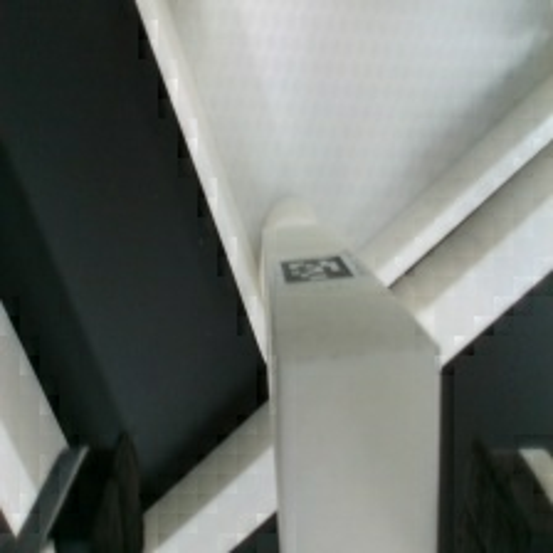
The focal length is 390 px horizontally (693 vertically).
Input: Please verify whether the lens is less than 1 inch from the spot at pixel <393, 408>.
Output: no
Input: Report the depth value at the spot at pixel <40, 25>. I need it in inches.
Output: The distance between the lens and the spot at pixel <40, 25> is 7.6 inches.
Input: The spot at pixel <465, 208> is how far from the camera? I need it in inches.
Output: From the lens, the spot at pixel <465, 208> is about 7.5 inches away.
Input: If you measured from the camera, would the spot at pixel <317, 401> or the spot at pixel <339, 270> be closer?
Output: Of the spot at pixel <317, 401> and the spot at pixel <339, 270>, the camera is closer to the spot at pixel <317, 401>.
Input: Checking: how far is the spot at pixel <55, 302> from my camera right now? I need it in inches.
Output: The distance from the camera to the spot at pixel <55, 302> is 8.7 inches.
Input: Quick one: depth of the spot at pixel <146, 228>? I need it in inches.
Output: The camera is separated from the spot at pixel <146, 228> by 8.4 inches.
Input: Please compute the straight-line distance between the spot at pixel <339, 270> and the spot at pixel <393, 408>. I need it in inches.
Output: The distance of the spot at pixel <339, 270> from the spot at pixel <393, 408> is about 1.9 inches.
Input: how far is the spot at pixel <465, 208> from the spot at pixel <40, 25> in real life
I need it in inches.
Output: As the crow flies, the spot at pixel <40, 25> to the spot at pixel <465, 208> is 8.5 inches.
